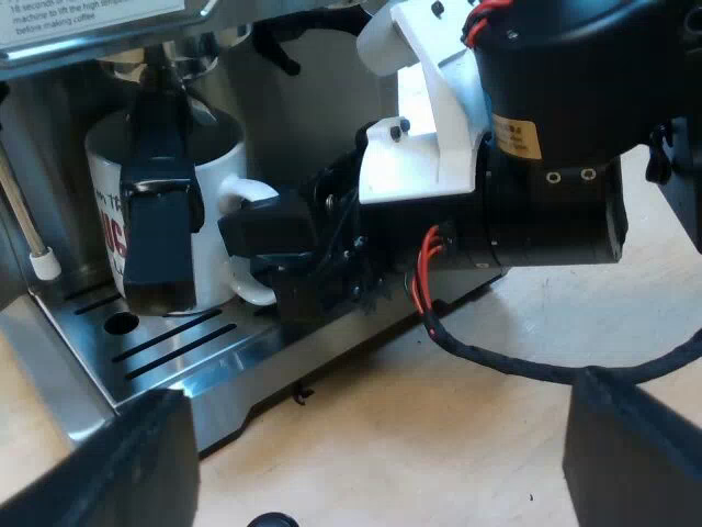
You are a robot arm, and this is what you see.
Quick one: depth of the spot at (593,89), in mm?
218mm
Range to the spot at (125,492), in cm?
8.8cm
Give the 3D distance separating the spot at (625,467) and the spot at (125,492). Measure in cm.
7.0cm
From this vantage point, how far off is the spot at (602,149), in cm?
23.3cm
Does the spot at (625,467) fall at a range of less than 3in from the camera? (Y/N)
N
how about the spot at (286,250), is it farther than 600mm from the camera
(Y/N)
N
